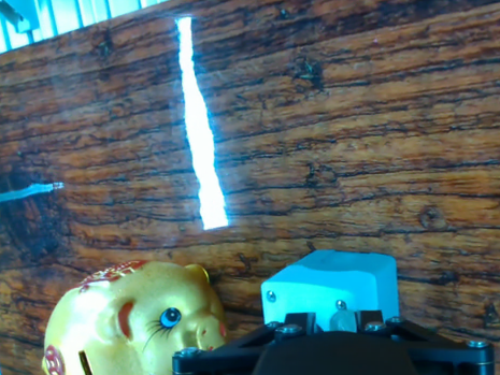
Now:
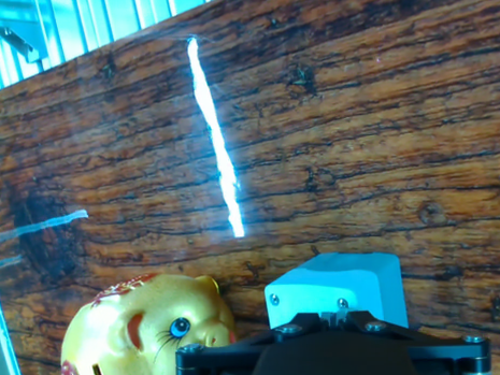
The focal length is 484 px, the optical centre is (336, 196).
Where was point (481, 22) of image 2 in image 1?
[496, 31]
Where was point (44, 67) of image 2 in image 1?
[35, 38]
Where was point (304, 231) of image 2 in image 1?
[301, 226]
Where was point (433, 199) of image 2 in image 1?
[435, 204]
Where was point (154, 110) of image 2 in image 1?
[151, 92]
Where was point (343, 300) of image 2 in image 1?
[341, 301]
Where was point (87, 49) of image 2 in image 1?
[83, 24]
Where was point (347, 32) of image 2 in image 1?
[360, 30]
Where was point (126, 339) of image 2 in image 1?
[116, 327]
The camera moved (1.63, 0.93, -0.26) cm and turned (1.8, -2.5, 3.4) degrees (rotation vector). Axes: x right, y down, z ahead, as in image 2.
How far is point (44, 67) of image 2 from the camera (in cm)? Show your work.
In image 1: (35, 38)
Lens distortion: small
Without the rotation = (35, 38) rotated by (-1.8, 2.5, -3.4) degrees = (58, 75)
Disparity in x = 58 - 44 = 14 px
Pixels from centre = 58 - 336 = -278 px
Depth = (focal length * move right - pixels from centre * move ahead) / disparity = (484 * 1.63 - (-278) * (-0.26)) / 14 = (788.92 - 72.28) / 14 = 716.64 / 14 = 51.2 cm
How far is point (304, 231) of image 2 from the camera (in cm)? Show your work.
In image 1: (301, 226)
Lens distortion: small
Without the rotation = (301, 226) rotated by (-1.8, 2.5, -3.4) degrees = (324, 243)
Disparity in x = 324 - 304 = 20 px
Pixels from centre = 324 - 336 = -12 px
Depth = (focal length * move right - pixels from centre * move ahead) / disparity = (484 * 1.63 - (-12) * (-0.26)) / 20 = (788.92 - 3.12) / 20 = 785.8 / 20 = 39.3 cm
